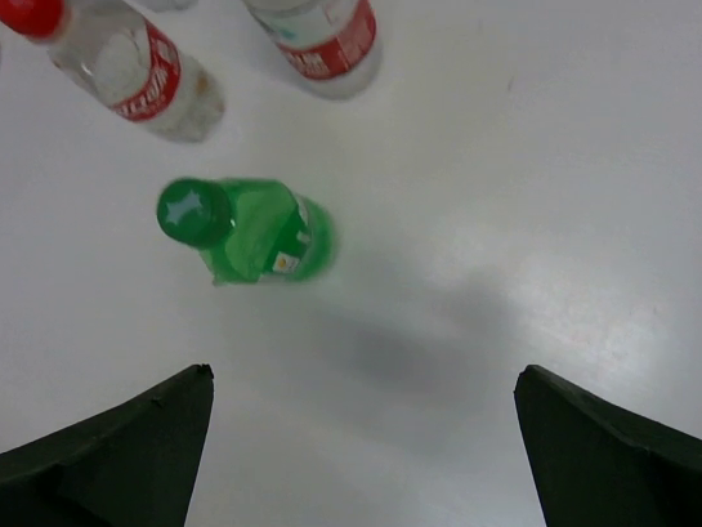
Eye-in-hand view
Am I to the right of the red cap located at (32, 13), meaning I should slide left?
yes
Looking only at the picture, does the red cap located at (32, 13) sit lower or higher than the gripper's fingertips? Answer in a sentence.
The red cap located at (32, 13) is higher in the picture.
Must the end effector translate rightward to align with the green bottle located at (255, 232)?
no
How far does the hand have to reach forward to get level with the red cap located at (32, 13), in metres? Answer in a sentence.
The approach depth from the fingertips to the red cap located at (32, 13) is about 0.183 metres.
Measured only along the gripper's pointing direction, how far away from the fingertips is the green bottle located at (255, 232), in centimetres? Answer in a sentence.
Along the tool axis, the green bottle located at (255, 232) sits beyond the tool tip by 11.6 centimetres.
